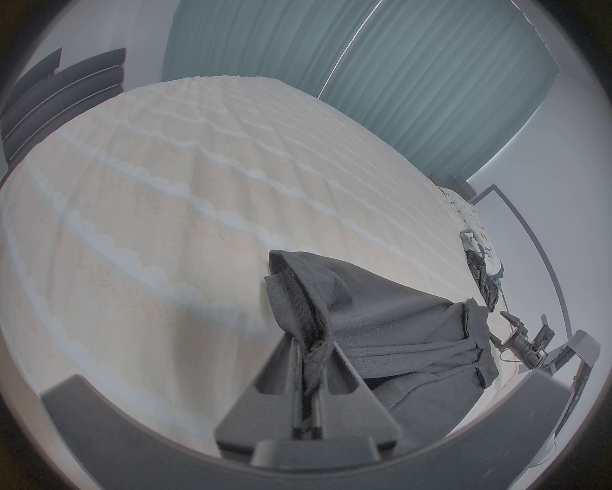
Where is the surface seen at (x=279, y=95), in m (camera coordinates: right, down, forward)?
(-0.100, -0.565, 0.490)

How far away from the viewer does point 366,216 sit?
0.26 m

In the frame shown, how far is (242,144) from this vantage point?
0.695 ft

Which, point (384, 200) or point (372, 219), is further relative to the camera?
point (384, 200)

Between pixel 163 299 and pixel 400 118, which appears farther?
pixel 400 118

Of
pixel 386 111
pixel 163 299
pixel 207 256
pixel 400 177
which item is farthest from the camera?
pixel 386 111

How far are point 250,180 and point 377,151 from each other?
2.104 ft

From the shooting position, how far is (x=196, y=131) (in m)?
0.19

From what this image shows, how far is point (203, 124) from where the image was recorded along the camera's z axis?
20.4 cm

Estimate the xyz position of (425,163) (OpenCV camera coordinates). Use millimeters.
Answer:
(1164, -794, 1287)

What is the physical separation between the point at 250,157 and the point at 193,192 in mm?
101

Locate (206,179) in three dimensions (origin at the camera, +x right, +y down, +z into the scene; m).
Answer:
(-0.105, -0.070, 0.153)

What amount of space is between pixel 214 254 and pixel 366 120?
1549 mm

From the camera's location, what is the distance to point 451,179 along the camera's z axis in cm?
133.0

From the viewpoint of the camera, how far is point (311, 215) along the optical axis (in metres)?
0.20

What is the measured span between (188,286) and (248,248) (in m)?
0.06

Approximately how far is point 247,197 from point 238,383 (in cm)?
16.3

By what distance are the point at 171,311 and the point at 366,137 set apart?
866 mm

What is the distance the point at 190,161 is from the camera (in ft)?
0.51

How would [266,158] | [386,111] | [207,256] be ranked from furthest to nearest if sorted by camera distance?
1. [386,111]
2. [266,158]
3. [207,256]

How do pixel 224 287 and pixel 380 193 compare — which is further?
pixel 380 193

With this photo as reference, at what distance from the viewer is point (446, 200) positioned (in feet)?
3.04

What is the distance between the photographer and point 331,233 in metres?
0.20
